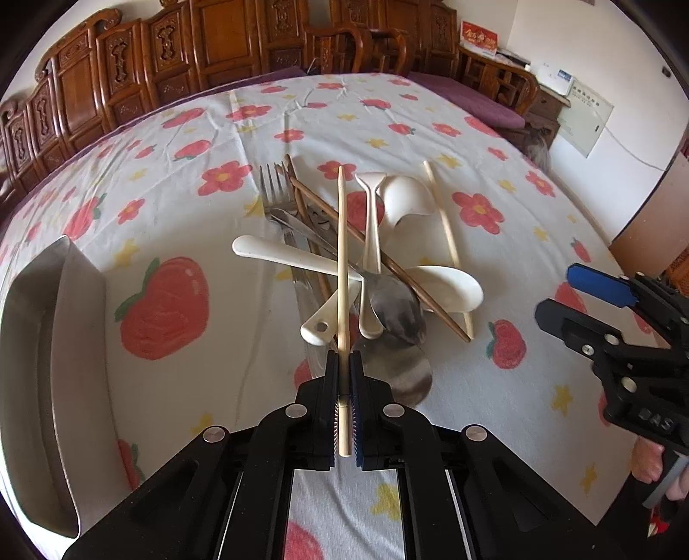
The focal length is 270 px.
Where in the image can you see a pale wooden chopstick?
(341, 259)

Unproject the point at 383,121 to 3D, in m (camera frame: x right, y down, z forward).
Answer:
(0.053, -0.230, 0.299)

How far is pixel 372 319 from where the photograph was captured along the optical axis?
13.9 centimetres

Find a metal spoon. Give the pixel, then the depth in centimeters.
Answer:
(396, 306), 14.4 centimeters

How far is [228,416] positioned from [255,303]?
0.069m

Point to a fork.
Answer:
(271, 190)

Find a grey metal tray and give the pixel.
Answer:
(65,345)

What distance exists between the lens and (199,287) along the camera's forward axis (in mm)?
160

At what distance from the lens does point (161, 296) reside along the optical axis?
0.504 feet

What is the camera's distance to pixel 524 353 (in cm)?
14.9

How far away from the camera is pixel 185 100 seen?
0.660 metres

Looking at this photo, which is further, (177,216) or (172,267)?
(177,216)

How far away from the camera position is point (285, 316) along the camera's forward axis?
153mm

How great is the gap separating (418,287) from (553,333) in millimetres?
85

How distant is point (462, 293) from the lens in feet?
0.512

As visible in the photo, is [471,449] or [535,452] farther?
[535,452]

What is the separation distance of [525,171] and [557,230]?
0.118 metres

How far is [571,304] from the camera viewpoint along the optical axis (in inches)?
6.77

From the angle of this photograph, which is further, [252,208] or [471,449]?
[252,208]

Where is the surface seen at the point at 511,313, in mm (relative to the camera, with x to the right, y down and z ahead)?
(121, 14, 164)

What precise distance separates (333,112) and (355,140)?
9.6 centimetres
